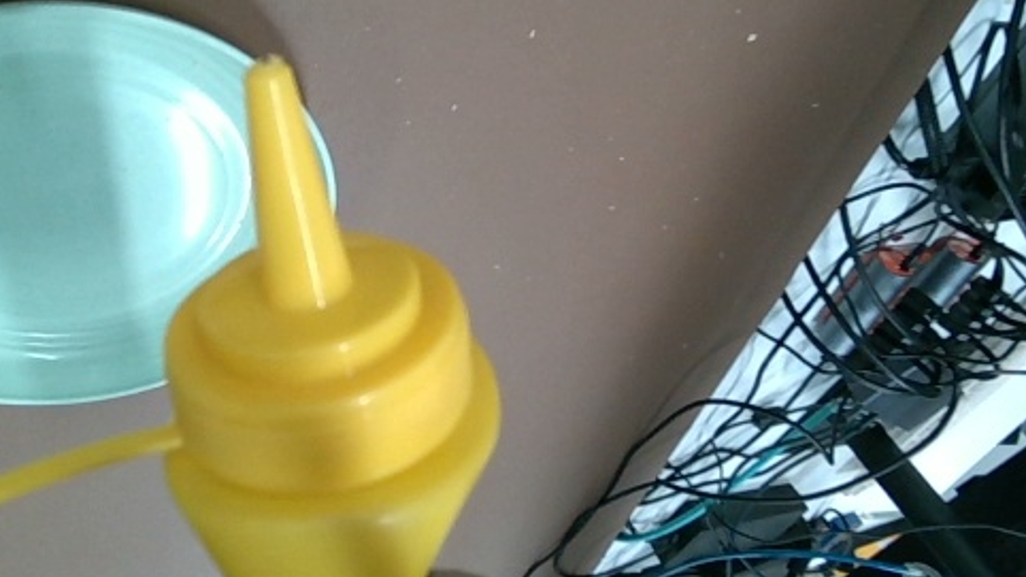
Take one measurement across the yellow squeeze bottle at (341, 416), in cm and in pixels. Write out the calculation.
Physical span: about 4.6 cm
Edge pixels: (167, 362), (486, 461)
Apparent span = sqrt((486 - 167)^2 + (461 - 362)^2) = 334 px
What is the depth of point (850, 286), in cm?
63.0
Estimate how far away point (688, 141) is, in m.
0.45
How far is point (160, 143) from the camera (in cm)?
32.1
